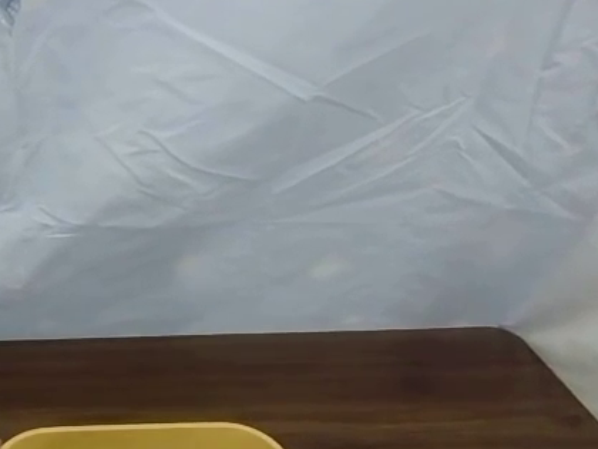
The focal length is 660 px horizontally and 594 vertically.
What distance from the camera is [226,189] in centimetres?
59.9

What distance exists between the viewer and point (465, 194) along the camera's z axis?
0.705m

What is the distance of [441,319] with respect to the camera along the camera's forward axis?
0.844 meters

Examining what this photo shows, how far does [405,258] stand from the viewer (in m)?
0.750

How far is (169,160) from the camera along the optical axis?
0.553 meters

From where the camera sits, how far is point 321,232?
2.239 ft

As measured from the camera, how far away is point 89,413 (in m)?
0.587

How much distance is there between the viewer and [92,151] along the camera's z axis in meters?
0.535

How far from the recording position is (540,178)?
28.06 inches
